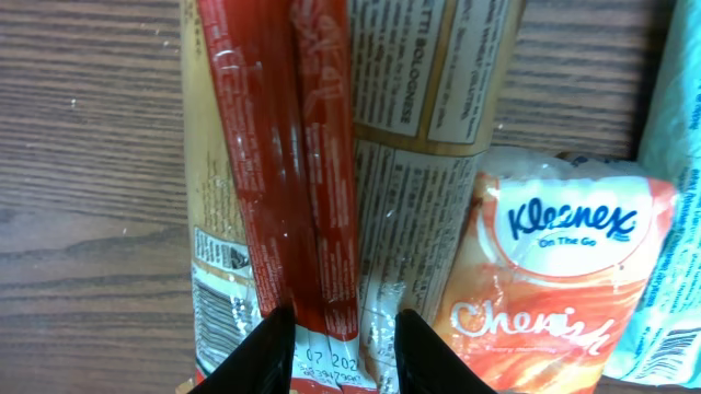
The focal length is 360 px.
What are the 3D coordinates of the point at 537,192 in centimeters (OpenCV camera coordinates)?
(4.7, -0.1, 8.7)

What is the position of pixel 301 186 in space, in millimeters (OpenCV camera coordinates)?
(-10, -2, 76)

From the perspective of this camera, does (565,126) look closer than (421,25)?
No

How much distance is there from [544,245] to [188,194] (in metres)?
0.098

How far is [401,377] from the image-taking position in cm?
8.9

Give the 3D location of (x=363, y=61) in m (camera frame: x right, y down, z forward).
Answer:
(0.003, -0.027, 0.072)

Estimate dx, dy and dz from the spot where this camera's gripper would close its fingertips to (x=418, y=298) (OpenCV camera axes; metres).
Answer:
(0.020, -0.007, 0.002)

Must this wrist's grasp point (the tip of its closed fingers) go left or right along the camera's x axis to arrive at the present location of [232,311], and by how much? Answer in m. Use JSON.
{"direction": "left", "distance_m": 0.035}

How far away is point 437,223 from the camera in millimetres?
88

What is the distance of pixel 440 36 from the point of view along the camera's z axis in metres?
0.070

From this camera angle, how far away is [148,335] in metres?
0.164

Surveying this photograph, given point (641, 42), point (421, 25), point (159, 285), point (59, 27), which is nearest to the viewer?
point (421, 25)

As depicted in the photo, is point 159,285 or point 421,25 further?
point 159,285

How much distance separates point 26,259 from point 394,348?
0.168m

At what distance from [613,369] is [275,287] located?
4.21 inches

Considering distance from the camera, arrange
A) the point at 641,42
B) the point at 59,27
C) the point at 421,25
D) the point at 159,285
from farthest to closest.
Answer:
the point at 159,285 > the point at 59,27 > the point at 641,42 > the point at 421,25

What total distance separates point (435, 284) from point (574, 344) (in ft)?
0.142

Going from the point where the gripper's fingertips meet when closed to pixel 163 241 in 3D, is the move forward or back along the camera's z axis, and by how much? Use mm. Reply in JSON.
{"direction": "forward", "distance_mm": 48}

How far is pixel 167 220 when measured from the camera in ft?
0.454

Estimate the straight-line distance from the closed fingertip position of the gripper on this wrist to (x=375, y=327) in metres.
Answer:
0.010

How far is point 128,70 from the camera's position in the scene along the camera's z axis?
11.8cm

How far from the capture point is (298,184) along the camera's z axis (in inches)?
2.98

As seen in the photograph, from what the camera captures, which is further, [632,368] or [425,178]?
[632,368]

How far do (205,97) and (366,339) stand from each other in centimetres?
7.8

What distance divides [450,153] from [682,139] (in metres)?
0.056

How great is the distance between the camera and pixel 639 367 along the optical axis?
0.108 metres

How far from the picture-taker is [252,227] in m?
0.084
